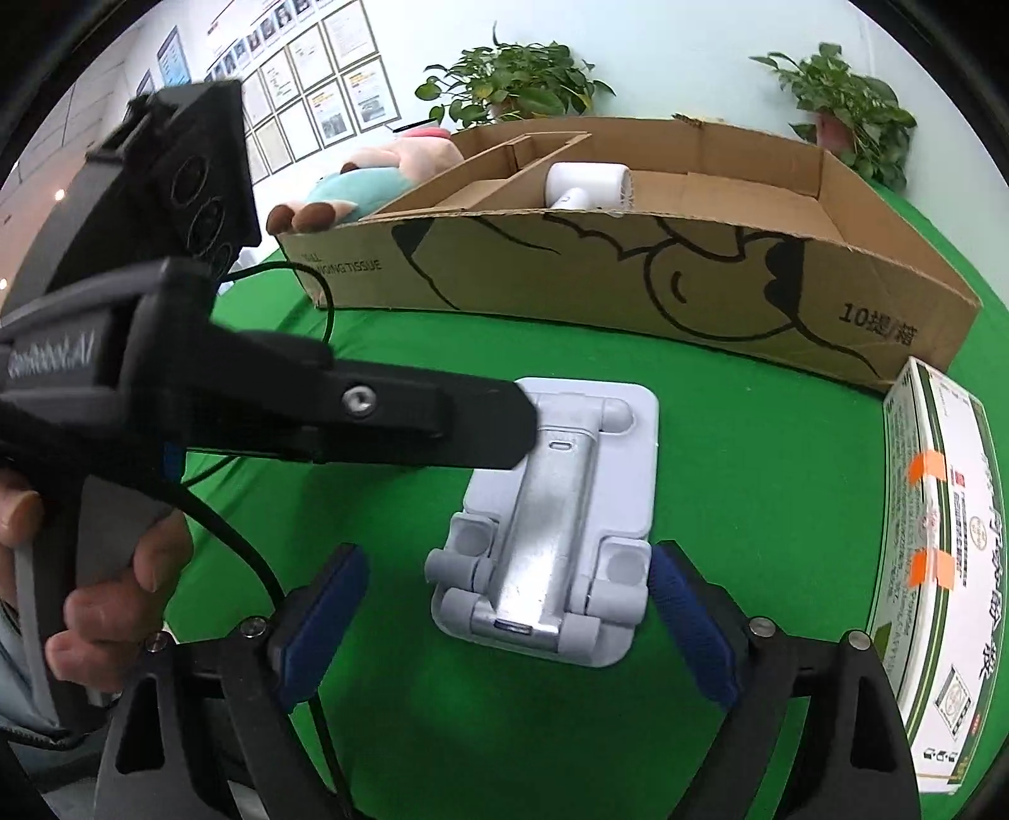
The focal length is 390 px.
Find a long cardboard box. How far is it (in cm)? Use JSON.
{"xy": [631, 278], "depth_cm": 17.2}
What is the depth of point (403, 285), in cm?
23.8
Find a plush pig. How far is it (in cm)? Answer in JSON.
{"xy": [373, 177], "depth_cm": 23.9}
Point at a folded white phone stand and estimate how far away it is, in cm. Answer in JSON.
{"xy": [555, 524], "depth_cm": 12.4}
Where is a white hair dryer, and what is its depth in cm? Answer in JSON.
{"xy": [587, 187], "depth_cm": 24.7}
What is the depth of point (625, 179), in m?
0.247
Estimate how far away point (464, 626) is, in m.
0.116
